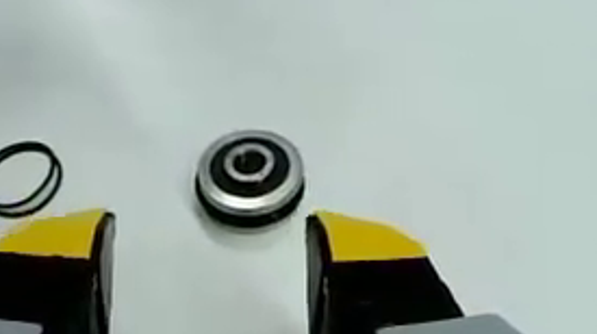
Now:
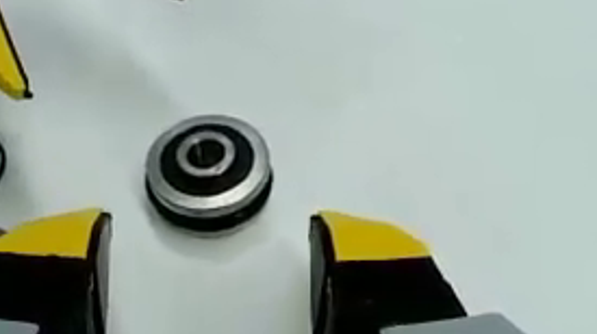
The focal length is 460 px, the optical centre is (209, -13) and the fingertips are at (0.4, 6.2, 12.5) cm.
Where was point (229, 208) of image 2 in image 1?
[268, 209]
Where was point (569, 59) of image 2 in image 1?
[563, 76]
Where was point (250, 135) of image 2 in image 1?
[286, 147]
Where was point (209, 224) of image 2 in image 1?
[250, 222]
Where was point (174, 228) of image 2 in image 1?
[220, 226]
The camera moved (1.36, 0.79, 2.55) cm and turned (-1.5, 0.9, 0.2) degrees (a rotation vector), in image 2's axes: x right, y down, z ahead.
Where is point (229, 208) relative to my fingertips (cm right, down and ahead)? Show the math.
In image 1: (268, 209)
Lens distortion: too large to triangulate
Depth by eye ~ 13.0 cm
Right of the camera ~ 0.6 cm
Down from the camera ~ 6.8 cm
Offset = (right, down, depth) - fingertips = (0.6, 6.8, 13.0) - (0.4, 6.2, 12.5) = (0.2, 0.6, 0.5) cm
Between the fingers? yes
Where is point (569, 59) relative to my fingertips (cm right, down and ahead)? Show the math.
In image 1: (563, 76)
Lens distortion: too large to triangulate
Depth by eye ~ 18.1 cm
Right of the camera ~ 18.5 cm
Down from the camera ~ 3.7 cm
Offset = (right, down, depth) - fingertips = (18.5, 3.7, 18.1) - (0.4, 6.2, 12.5) = (18.1, -2.5, 5.6) cm
Between the fingers? no
